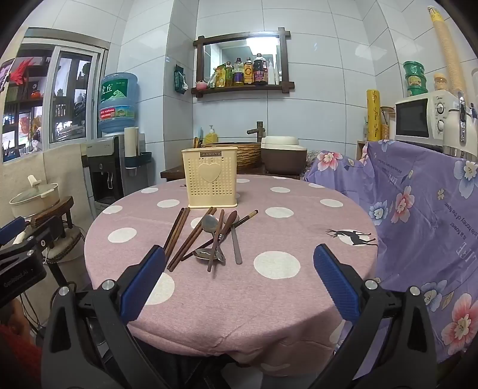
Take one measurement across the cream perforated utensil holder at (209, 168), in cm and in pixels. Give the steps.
Actual size ≈ 13.1 cm
Edges: (185, 178), (236, 177)
Apparent size = √((236 − 185)² + (178 − 177)²) = 51 px
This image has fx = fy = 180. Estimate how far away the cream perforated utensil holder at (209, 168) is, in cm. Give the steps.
Depth = focal length × actual size / apparent size = 180 × 13.1 / 51 = 46.2 cm
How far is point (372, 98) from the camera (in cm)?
83.1
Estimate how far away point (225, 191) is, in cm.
48.1
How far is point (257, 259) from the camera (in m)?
0.276
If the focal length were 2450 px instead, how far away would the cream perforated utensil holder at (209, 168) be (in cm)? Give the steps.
Depth = focal length × actual size / apparent size = 2450 × 13.1 / 51 = 629.3 cm
